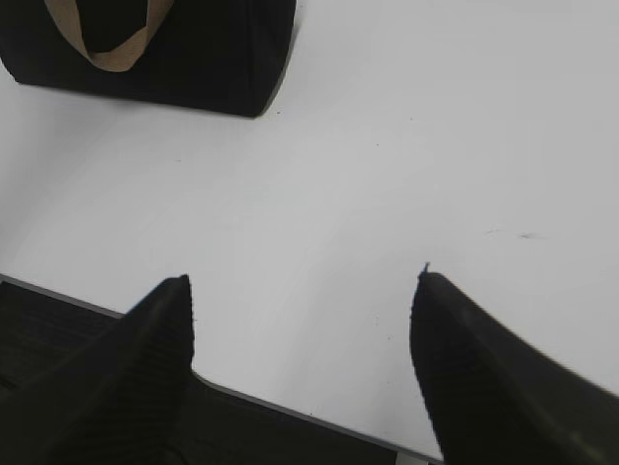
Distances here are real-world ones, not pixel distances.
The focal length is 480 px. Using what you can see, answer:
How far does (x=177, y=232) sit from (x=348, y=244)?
13.2 cm

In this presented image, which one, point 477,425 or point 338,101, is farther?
point 338,101

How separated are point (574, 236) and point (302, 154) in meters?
0.22

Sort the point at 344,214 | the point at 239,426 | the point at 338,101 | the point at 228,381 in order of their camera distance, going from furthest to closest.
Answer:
1. the point at 239,426
2. the point at 338,101
3. the point at 344,214
4. the point at 228,381

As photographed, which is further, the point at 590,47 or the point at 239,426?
the point at 239,426

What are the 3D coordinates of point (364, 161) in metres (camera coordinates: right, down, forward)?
(0.047, -0.060, 0.412)

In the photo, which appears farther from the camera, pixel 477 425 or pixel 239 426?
pixel 239 426

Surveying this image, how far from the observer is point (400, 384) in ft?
1.03

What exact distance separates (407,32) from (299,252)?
28.5cm

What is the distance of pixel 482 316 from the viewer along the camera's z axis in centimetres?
9.7

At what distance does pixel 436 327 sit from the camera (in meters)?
0.10

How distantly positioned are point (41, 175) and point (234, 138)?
0.534 ft

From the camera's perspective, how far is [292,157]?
16.32 inches

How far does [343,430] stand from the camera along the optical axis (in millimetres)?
304

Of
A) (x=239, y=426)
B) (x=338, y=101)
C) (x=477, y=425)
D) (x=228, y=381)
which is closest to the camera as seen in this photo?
(x=477, y=425)

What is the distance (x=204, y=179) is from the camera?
1.323 ft

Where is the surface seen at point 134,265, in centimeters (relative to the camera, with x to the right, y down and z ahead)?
(-12.9, 2.4, 36.1)

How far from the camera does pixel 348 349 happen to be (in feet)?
1.07

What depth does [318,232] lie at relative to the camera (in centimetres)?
37.4

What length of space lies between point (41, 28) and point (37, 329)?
3.389 feet

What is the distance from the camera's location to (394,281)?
0.35 m

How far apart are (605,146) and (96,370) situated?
0.45 m

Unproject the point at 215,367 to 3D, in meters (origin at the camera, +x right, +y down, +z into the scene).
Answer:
(-0.062, 0.088, 0.321)
